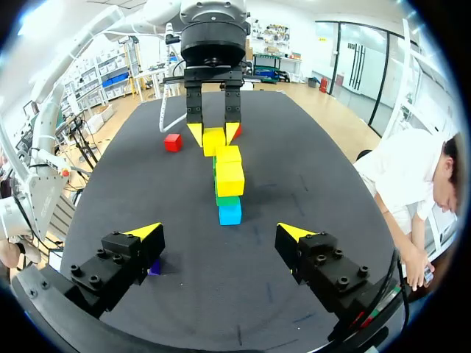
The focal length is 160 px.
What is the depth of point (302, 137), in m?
0.371
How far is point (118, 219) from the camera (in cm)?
22.0
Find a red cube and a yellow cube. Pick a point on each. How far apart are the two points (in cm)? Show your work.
Red cube: pixel (174, 143), depth ≈ 32.4 cm
Yellow cube: pixel (213, 135), depth ≈ 21.2 cm
Difference across the image ≈ 9.7 cm
Depth difference = 32.4 - 21.2 = 11.2 cm
Total distance = √(difference across the image² + depth difference²) = √(9.7² + 11.2²) = 14.8 cm
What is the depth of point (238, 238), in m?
0.205
